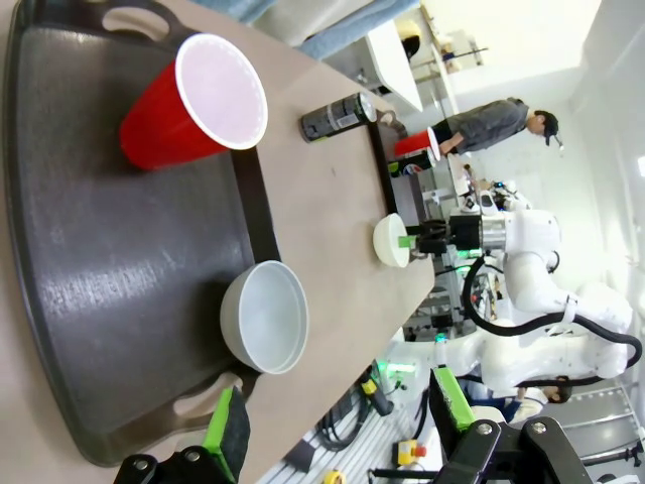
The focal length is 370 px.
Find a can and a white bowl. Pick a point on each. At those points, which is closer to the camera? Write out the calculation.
Can: at (353, 111), depth ≈ 51.3 cm
White bowl: at (263, 313), depth ≈ 40.5 cm
Compare the depths: 40.5 < 51.3
Closer: white bowl
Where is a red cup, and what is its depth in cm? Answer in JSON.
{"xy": [182, 103], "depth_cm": 21.8}
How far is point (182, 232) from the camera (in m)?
0.346
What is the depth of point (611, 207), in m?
3.032
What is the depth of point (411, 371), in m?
1.093
